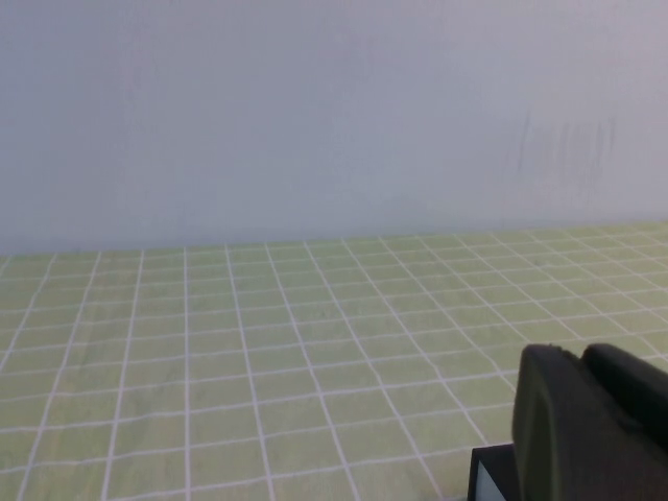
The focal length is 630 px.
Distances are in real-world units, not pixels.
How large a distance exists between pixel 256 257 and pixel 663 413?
2.141 feet

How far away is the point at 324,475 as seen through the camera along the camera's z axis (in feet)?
1.303

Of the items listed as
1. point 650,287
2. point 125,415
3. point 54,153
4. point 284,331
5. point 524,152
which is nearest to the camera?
point 125,415

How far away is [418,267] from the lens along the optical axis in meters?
0.691

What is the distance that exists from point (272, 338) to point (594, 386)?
0.474 m

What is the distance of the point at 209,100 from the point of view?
69.7 centimetres

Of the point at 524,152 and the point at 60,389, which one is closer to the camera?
the point at 60,389

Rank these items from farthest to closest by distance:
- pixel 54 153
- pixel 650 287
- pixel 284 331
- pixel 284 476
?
1. pixel 54 153
2. pixel 650 287
3. pixel 284 331
4. pixel 284 476

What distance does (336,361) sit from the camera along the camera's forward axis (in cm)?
51.9

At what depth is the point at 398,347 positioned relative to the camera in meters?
0.538

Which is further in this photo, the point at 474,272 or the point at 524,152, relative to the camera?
the point at 524,152

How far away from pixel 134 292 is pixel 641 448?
616 mm

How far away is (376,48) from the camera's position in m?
0.706

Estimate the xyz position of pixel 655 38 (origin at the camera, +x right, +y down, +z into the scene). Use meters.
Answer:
(0.392, -0.265, 0.763)

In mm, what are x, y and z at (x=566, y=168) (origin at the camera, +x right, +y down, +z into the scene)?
(304, -116, 815)

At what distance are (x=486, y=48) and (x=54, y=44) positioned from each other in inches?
18.43

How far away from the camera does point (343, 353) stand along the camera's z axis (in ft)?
1.742

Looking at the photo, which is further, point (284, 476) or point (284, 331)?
point (284, 331)

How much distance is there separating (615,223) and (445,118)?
286mm

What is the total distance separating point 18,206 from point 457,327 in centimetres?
50.0

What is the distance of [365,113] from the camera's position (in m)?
0.737

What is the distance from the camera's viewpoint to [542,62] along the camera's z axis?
750 millimetres

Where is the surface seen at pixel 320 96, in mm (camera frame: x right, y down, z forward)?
(-10, -184, 718)
